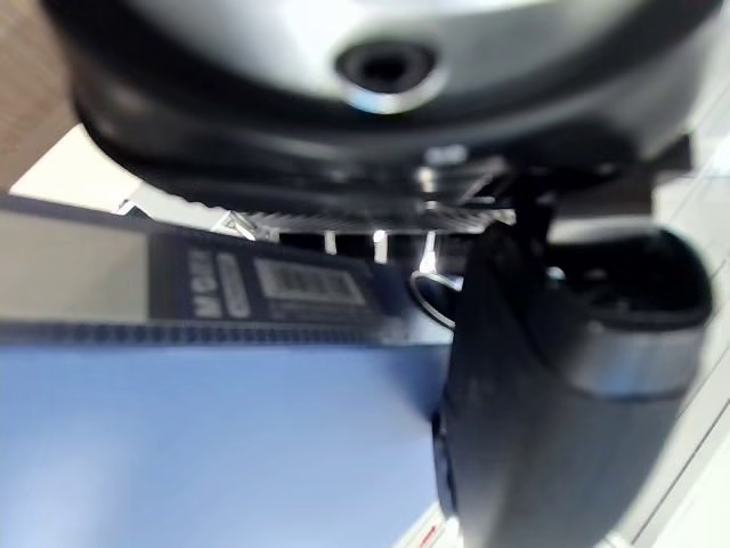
- Estimate how far from the lens the point at [447, 268] is. No need to be exact. Answer in a sentence.
- The point at [447, 268] has a depth from the camera of 4 in.
- Say the depth of the point at [73, 148]. No need to be exact. Answer in a sentence.
- In camera coordinates, the point at [73, 148] has a depth of 12 in.
- How much distance lies between the point at [359, 176] and the folder at [205, 446], point to point? No need to be exact. Answer in a sentence.
- The estimated distance from the folder at [205, 446] to the point at [359, 176] is 2 in.
- How far back from the lens is the point at [171, 531]? No need to be exact. Answer in a sentence.
- Measured from the camera, the point at [171, 531] is 3 in away.
- Estimate the real-world distance between the point at [479, 401] and the point at [447, 268]. No need to be exact. Answer in a sentence.
- Between the point at [479, 401] and the point at [447, 268], the distance is 2 in.
- Could you work out the distance between the point at [171, 531] and the point at [90, 88]? No need to be exact. Answer in a sentence.
- The distance separating the point at [171, 531] and the point at [90, 88] is roughly 3 in.
- Tell me the distance between the point at [213, 418] and the point at [73, 148]. No need to be exact. Answer in a sentence.
- The segment joining the point at [213, 418] and the point at [73, 148] has a length of 15 in.
